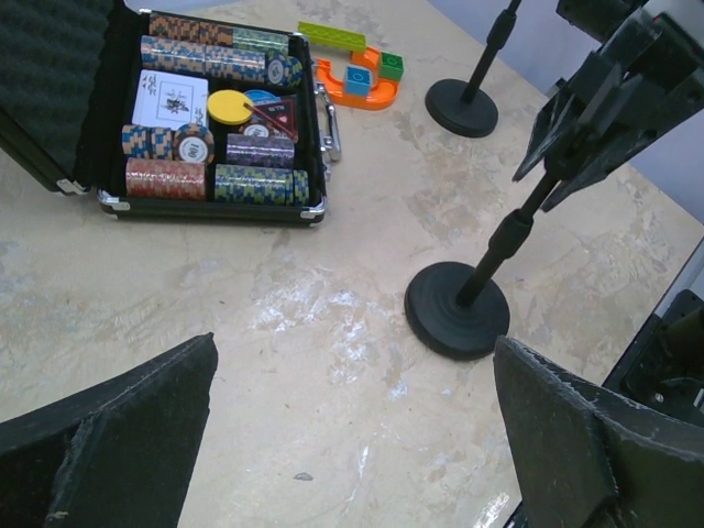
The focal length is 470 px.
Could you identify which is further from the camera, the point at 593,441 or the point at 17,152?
the point at 17,152

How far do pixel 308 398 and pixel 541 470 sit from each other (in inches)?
12.61

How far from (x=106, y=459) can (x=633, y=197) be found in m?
0.752

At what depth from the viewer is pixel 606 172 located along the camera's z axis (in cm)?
32.0

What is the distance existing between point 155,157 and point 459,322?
0.336 metres

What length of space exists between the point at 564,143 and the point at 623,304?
0.331 m

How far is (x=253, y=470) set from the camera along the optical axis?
0.367m

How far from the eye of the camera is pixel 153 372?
11.0cm

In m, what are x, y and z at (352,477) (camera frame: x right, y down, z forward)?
(0.001, 0.172, 0.378)

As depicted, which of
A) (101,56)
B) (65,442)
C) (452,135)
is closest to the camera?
(65,442)

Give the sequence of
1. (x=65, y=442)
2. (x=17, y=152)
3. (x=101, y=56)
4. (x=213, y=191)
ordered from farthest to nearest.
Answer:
1. (x=101, y=56)
2. (x=213, y=191)
3. (x=17, y=152)
4. (x=65, y=442)

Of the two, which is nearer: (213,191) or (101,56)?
(213,191)

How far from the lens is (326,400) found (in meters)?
0.408

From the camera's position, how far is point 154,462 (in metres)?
0.107

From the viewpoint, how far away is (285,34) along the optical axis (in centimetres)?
61.3

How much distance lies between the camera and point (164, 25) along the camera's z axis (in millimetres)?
560

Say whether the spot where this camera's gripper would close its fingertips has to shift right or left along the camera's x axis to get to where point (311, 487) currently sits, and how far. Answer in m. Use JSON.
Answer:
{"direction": "left", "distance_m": 0.032}

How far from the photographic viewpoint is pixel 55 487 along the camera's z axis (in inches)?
2.96

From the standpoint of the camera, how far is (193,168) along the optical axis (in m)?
0.452

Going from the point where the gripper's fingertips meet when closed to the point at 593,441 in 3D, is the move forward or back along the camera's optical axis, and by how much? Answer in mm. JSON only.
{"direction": "back", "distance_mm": 69}

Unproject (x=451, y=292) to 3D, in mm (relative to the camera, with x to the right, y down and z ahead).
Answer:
(103, 29, 483)

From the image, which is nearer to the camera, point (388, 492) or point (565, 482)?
point (565, 482)

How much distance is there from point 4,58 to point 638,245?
0.707 m

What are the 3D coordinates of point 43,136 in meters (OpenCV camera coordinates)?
(-0.250, -0.103, 0.396)

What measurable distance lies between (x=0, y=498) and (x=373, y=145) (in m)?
0.566

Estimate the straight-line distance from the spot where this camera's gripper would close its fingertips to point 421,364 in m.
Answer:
0.314

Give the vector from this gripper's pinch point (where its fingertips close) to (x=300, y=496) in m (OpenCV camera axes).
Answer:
(-0.040, 0.153, 0.215)
